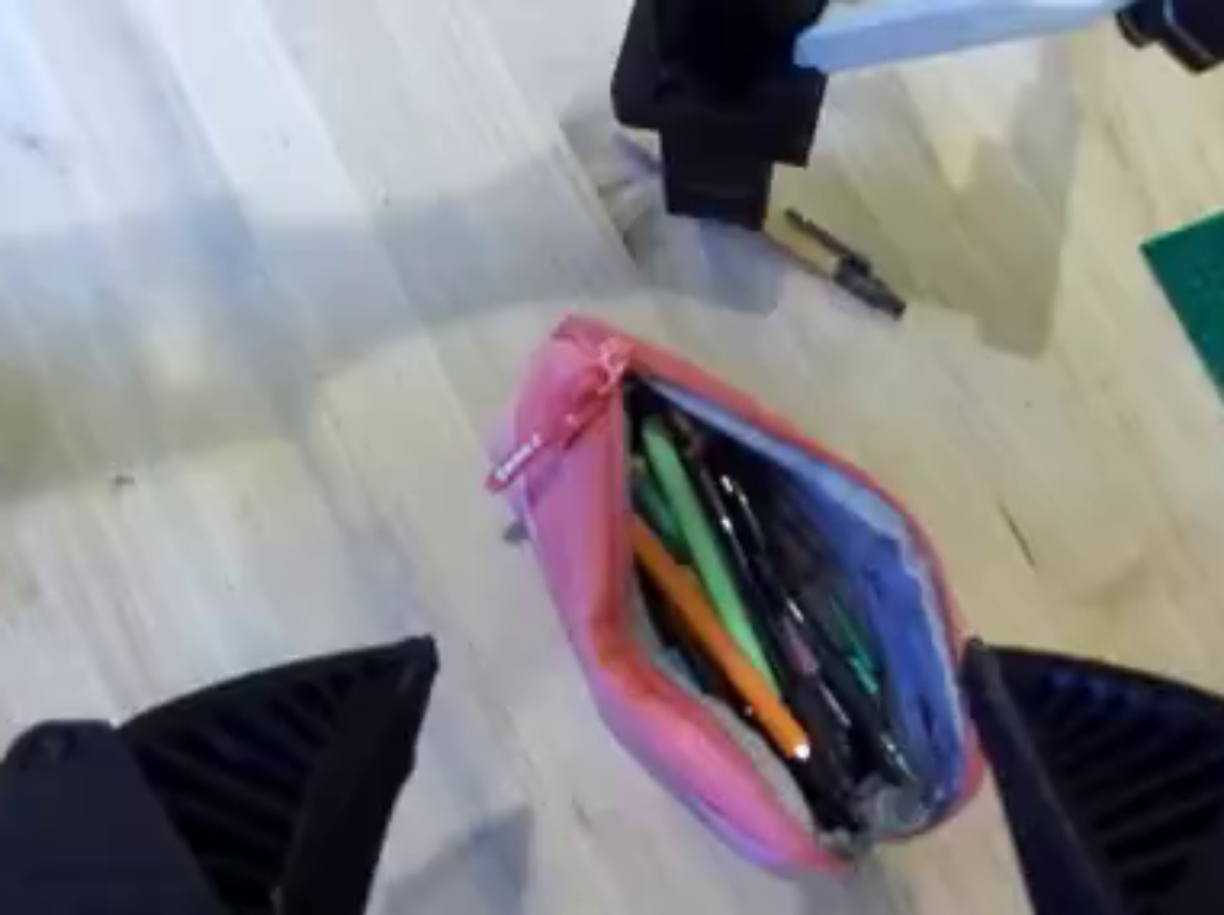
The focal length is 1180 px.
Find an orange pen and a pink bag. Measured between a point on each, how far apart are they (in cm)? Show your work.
Orange pen: at (679, 589), depth ~ 42.2 cm
Pink bag: at (557, 451), depth ~ 39.9 cm
Offset across the image ~ 6.3 cm
Depth offset = 42.2 - 39.9 = 2.3 cm
Straight-line distance = sqrt(offset across the image**2 + depth offset**2) = sqrt(6.3**2 + 2.3**2) = 6.7 cm
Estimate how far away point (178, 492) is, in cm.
45.2
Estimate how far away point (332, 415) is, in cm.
46.6
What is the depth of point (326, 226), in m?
0.484
